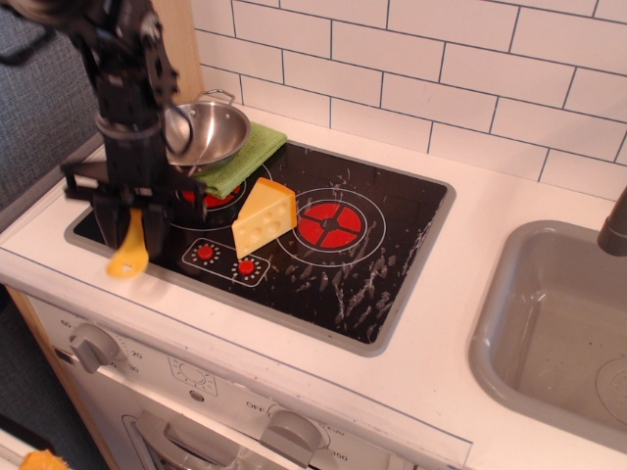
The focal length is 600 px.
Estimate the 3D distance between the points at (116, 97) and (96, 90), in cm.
2.0
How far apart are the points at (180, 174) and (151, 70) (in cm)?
9.1
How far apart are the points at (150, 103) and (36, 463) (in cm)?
22.0
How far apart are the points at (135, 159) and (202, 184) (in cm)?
4.9
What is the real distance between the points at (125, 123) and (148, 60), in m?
0.05
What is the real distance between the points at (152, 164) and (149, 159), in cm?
1.0
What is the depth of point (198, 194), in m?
0.43
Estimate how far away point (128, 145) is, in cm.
39.1
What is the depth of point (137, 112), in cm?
37.2
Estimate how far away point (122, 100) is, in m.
0.37
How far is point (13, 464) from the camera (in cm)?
26.4
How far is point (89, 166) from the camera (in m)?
0.42
